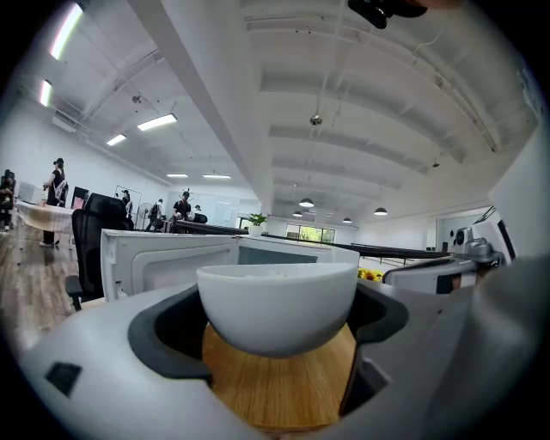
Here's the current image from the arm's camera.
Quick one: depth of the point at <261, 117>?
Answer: Around 2.395 meters.
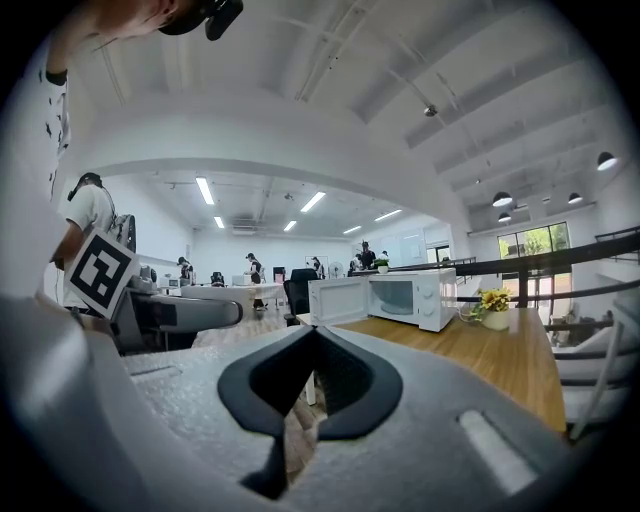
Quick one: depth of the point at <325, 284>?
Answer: Around 0.783 meters.
